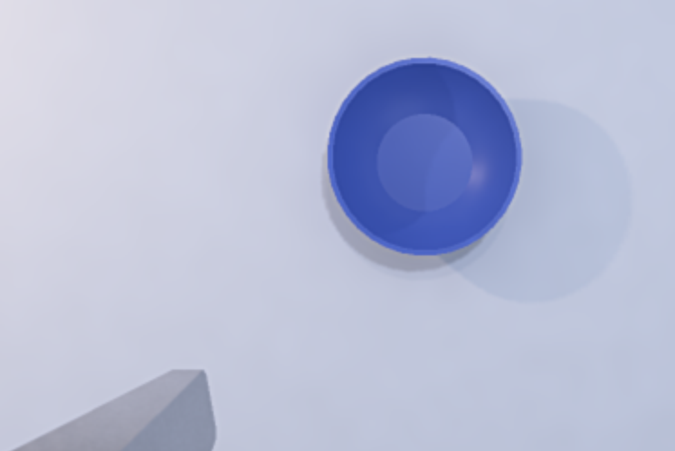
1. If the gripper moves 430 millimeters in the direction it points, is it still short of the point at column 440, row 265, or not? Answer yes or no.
No
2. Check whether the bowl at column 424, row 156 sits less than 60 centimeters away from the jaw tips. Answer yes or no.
Yes
